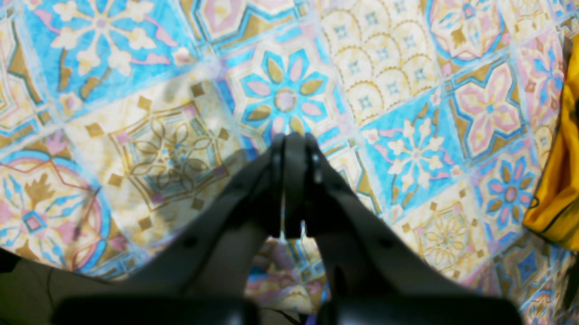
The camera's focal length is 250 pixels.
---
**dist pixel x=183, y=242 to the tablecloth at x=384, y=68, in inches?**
7.8

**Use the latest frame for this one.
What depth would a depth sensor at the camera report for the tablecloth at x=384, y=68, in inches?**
7.9

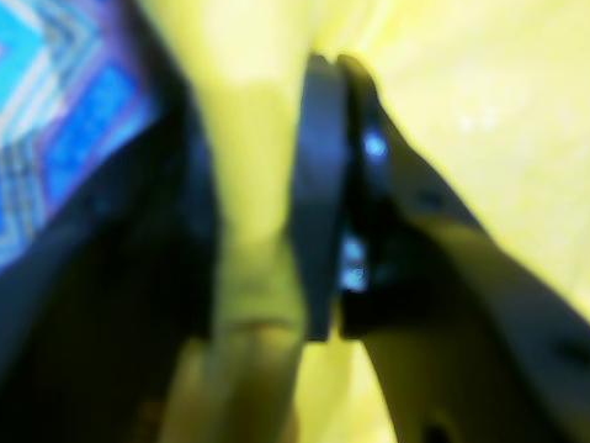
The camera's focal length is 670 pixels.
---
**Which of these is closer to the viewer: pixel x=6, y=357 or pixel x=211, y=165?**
pixel x=6, y=357

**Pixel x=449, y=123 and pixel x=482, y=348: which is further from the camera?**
pixel x=449, y=123

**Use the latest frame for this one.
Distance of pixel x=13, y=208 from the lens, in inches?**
3.9

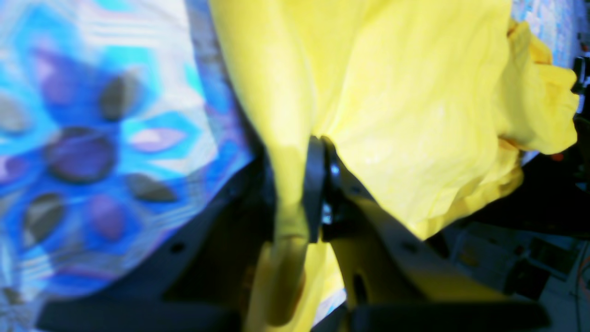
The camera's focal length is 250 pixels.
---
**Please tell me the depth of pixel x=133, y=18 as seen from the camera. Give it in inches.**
2.8

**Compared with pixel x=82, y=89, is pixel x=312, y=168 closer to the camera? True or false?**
False

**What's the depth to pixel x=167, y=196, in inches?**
3.6

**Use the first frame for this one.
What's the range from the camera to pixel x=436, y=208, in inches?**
8.9

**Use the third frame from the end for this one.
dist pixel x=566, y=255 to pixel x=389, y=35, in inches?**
13.3

